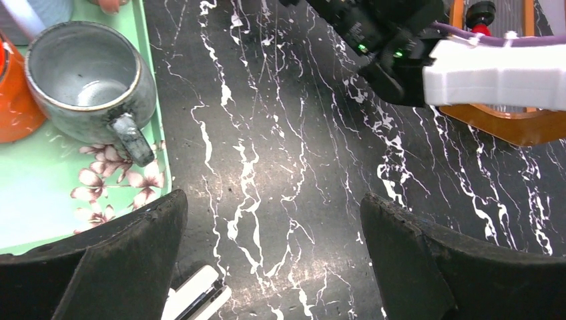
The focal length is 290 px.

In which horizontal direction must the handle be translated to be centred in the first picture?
right
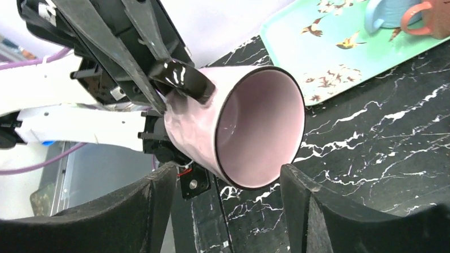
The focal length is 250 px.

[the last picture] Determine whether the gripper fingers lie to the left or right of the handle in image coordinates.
left
